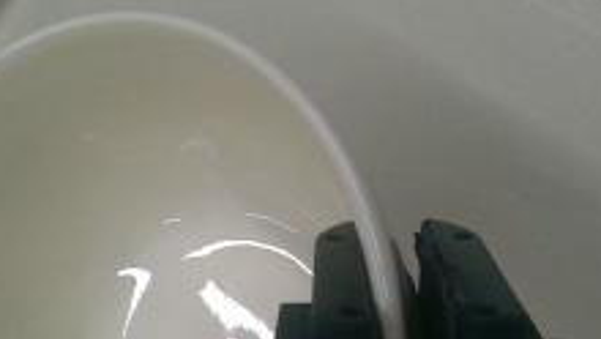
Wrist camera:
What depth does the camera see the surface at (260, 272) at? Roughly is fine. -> about 15 centimeters
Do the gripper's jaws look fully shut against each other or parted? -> They are parted slightly, with the rim of the bowl between them.
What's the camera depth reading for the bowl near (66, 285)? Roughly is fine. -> about 14 centimeters
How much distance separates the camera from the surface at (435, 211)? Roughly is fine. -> about 16 centimeters
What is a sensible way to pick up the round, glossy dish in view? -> Pinch its rim gently but firmly and keep it level, since the smooth surface could slip.
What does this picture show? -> A close view of a shiny, cream-coloured bowl on a plain pale surface, with a gripper's two dark fingers on either side of its rim.
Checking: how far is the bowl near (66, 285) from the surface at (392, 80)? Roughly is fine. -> about 11 centimeters
